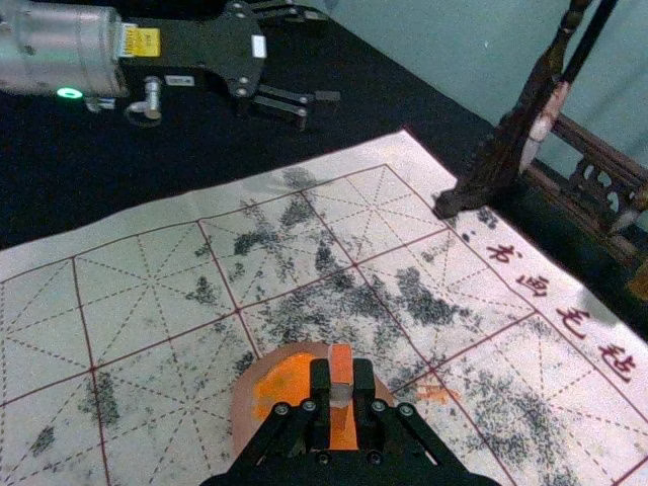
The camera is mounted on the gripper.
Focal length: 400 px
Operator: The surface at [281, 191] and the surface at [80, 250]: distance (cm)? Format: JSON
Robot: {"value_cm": 17.3}
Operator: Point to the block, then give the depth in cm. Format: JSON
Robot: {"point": [340, 367], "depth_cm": 14.9}
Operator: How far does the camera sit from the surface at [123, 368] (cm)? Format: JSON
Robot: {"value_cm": 25.3}
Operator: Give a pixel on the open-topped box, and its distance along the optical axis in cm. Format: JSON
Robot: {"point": null, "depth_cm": null}
